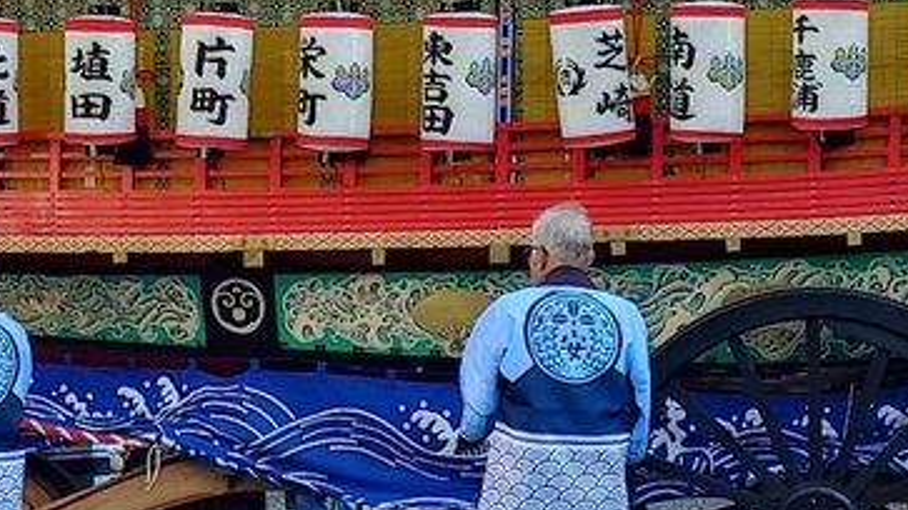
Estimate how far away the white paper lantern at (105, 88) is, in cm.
735.2
